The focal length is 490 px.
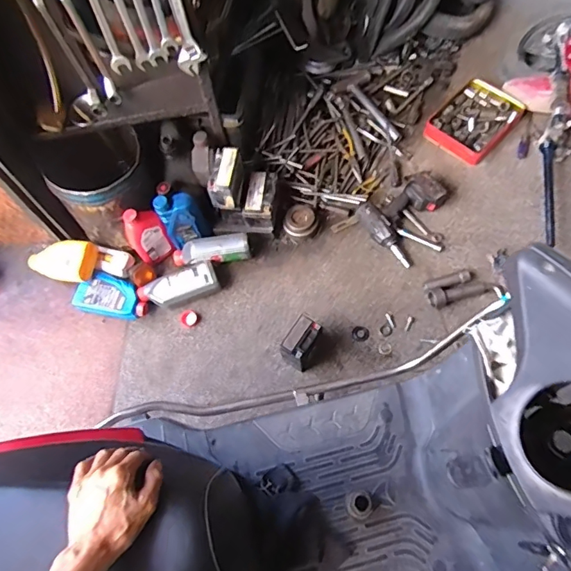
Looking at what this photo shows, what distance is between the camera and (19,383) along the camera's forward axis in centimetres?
137.0

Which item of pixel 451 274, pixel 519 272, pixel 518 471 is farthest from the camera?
pixel 451 274

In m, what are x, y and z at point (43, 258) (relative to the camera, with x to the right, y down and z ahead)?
(-0.720, -0.079, 1.445)

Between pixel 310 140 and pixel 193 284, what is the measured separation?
60.8 cm

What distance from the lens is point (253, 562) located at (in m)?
0.58

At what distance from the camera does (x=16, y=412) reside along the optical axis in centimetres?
133.8

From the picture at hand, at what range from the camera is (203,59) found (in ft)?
3.68

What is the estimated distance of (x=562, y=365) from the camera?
16.23 inches

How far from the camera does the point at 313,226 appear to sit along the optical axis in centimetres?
148.3

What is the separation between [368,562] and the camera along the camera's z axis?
2.739 ft

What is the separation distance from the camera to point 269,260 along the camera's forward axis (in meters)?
1.49

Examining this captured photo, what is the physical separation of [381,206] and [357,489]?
35.40 inches

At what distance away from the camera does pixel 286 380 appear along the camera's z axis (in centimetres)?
132.7

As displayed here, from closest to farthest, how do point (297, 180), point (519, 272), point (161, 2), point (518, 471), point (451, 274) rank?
point (518, 471) → point (519, 272) → point (161, 2) → point (451, 274) → point (297, 180)

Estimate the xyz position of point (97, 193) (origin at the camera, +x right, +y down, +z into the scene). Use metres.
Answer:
(-0.487, -0.238, 1.257)

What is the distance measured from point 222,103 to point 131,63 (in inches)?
12.35

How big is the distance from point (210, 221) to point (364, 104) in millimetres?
676

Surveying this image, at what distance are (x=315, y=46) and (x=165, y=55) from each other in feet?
2.48

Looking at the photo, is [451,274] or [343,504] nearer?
[343,504]

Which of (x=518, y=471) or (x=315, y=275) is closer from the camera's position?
(x=518, y=471)

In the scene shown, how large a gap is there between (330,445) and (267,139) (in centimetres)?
103.4

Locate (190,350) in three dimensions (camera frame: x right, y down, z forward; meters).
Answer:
(-0.273, 0.187, 1.393)

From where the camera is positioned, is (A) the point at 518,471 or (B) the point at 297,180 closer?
(A) the point at 518,471
